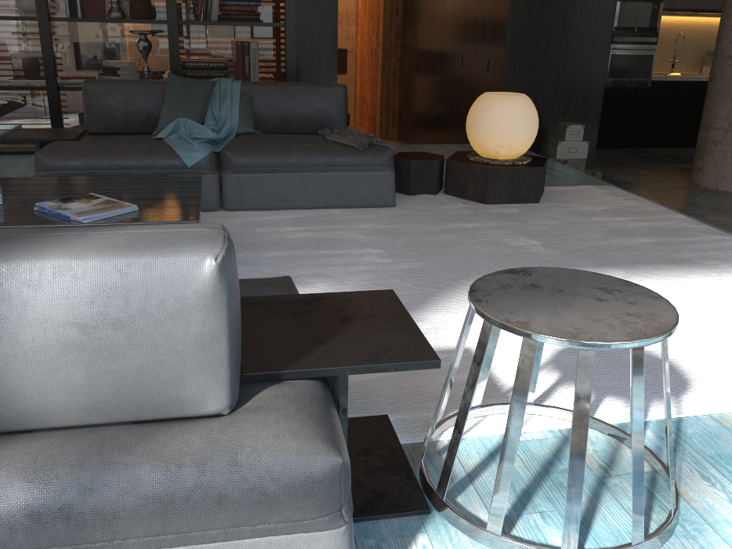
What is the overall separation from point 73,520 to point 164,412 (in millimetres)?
225

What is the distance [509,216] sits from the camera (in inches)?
161

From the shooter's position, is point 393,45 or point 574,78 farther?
point 393,45

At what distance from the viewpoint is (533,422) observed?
6.44 ft

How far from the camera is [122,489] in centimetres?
110

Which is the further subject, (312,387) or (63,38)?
(63,38)

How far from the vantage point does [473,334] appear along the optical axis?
2508mm

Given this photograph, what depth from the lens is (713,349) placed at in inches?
96.2

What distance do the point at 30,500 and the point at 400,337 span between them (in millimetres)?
793

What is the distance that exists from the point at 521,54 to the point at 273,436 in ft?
18.6

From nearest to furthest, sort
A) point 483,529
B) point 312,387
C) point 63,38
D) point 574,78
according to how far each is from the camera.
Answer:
point 312,387 → point 483,529 → point 63,38 → point 574,78

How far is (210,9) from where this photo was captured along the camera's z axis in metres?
5.71

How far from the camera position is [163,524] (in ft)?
3.63

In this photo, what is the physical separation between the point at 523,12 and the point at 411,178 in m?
2.49

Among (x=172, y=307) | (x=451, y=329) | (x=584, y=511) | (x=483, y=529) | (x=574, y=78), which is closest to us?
(x=172, y=307)

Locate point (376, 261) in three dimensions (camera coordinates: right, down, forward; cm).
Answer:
(5, -6, 326)

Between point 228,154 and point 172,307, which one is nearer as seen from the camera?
point 172,307

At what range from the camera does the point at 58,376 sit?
114 cm

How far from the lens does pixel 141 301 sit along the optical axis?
3.76ft

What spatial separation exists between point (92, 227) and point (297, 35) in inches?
189

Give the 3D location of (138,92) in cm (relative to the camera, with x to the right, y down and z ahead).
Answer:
(-140, -112, 429)

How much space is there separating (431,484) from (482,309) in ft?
1.46

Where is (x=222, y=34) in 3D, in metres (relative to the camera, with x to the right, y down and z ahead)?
(-1.26, -2.11, 6.13)
